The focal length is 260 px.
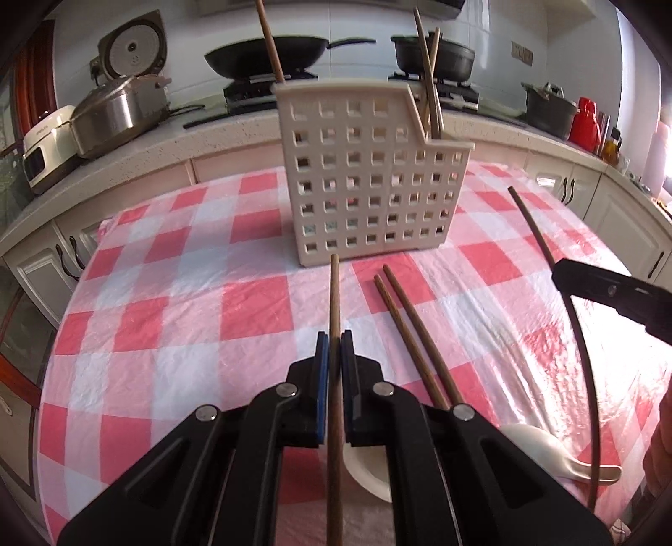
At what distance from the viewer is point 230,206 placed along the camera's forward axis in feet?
1.024

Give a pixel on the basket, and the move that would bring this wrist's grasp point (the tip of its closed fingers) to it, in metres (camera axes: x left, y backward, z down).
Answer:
(370, 177), offset (-0.025, -0.042, -0.105)

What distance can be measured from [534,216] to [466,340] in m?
0.279

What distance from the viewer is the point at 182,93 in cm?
63.3

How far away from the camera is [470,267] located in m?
0.223

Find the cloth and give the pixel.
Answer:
[168,294]

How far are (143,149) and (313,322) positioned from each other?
0.397 metres

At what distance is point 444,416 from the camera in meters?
0.068

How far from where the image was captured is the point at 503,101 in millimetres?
871

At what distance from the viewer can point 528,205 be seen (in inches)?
12.79

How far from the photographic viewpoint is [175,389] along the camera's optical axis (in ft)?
0.468

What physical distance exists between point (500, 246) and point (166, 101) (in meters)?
0.889

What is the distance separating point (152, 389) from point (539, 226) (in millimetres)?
474

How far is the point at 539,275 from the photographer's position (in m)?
0.213

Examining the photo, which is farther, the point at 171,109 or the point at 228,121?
the point at 171,109

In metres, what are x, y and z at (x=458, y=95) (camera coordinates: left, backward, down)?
(-0.341, -0.527, -0.499)

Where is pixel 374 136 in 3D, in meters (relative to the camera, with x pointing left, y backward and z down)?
(-0.025, -0.152, -0.091)

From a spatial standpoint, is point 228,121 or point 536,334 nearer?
point 536,334

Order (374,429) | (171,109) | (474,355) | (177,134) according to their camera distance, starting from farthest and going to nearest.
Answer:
1. (171,109)
2. (177,134)
3. (474,355)
4. (374,429)
